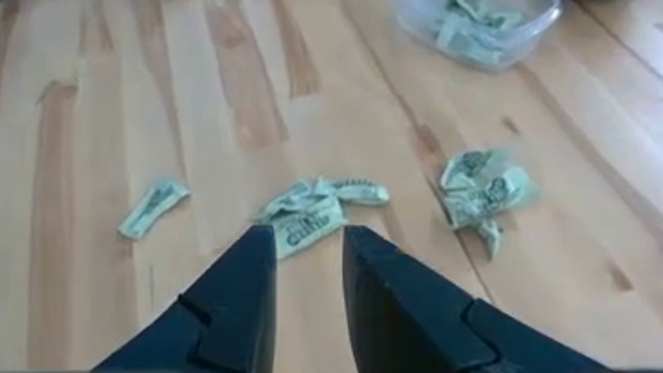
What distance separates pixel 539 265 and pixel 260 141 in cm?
22.6

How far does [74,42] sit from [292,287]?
0.372 m

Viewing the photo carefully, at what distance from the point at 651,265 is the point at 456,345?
382 mm

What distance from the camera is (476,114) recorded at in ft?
1.615

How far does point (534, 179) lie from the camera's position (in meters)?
0.446

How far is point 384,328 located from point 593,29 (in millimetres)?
554

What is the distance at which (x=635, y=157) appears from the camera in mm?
458

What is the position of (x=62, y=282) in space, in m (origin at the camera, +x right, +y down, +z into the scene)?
(-0.188, 0.067, 0.394)

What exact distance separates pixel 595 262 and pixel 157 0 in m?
0.492

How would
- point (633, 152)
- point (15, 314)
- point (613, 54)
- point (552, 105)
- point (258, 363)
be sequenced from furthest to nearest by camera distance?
point (613, 54), point (552, 105), point (633, 152), point (15, 314), point (258, 363)

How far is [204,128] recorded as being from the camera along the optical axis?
489 millimetres

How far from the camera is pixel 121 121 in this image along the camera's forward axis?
0.497m

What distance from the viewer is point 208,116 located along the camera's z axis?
1.639 feet

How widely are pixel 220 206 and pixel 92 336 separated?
128mm

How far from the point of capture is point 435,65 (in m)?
0.533

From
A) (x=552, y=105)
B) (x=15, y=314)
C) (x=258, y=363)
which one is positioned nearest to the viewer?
(x=258, y=363)

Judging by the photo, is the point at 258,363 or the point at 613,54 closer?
the point at 258,363

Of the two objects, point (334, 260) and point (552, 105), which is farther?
point (552, 105)

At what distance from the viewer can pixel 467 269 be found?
0.398 meters

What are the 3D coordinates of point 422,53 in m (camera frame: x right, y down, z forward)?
(0.082, -0.123, 0.545)

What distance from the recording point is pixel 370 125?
19.14 inches

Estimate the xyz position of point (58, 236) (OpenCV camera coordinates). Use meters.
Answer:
(-0.204, 0.038, 0.419)

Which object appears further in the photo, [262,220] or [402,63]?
[402,63]
